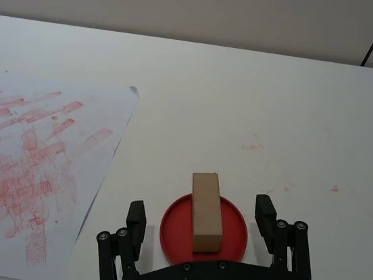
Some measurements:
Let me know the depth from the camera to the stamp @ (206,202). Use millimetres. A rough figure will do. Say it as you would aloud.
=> one hundred eighty-two millimetres
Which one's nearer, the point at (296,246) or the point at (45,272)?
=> the point at (296,246)
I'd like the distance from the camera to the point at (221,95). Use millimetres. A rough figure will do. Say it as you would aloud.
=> three hundred ten millimetres
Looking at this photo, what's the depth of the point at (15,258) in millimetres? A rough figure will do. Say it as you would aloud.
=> one hundred eighty-seven millimetres
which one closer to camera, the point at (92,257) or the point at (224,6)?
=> the point at (92,257)
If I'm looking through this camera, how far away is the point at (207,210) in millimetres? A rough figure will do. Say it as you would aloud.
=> one hundred seventy-eight millimetres
